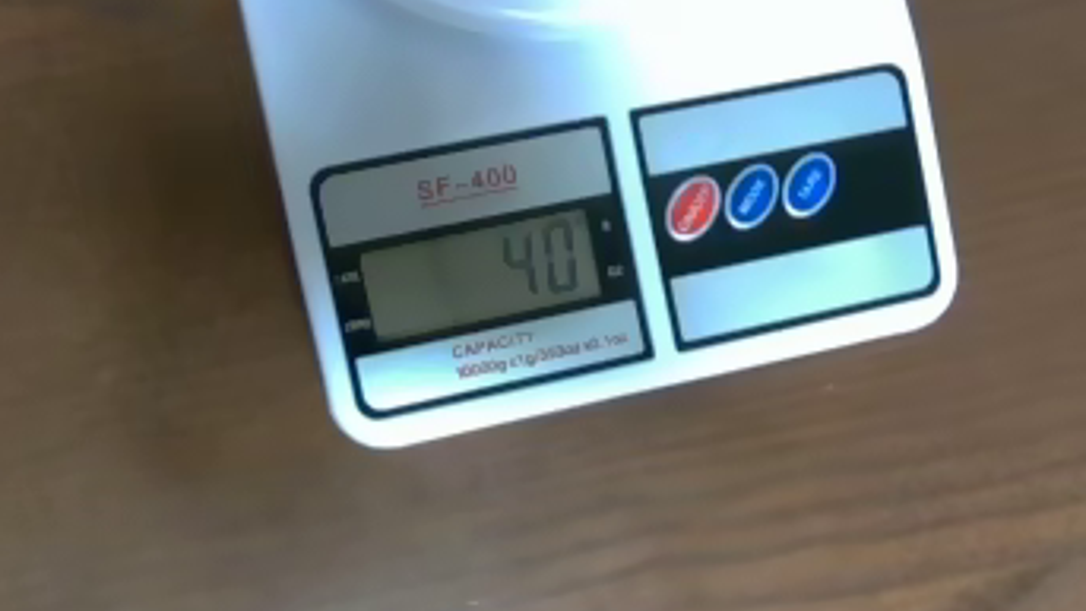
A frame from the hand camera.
Q1. how far is it the scale at pixel (609, 166) to the display at pixel (501, 270)
A1. 3.4 centimetres

Q2. How much jaw opening does the display at pixel (501, 270) require?
A2. 1.9 centimetres

Q3. how far away is the display at pixel (501, 270) from the camera in this shot
A3. 22.6 centimetres

Q4. What would the display at pixel (501, 270) measure tip to tip?
A4. 5.0 centimetres

